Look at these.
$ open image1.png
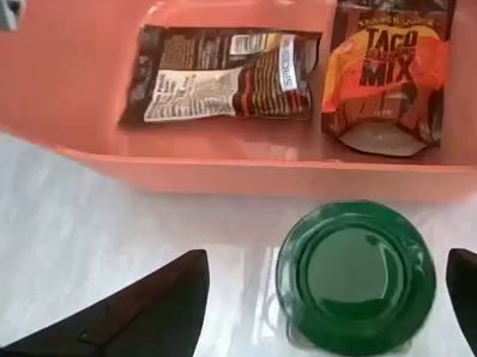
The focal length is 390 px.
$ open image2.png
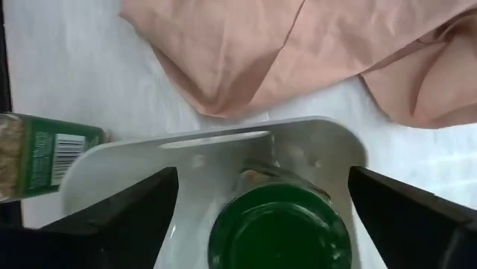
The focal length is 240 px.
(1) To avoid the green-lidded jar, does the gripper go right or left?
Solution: right
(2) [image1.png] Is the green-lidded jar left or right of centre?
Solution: right
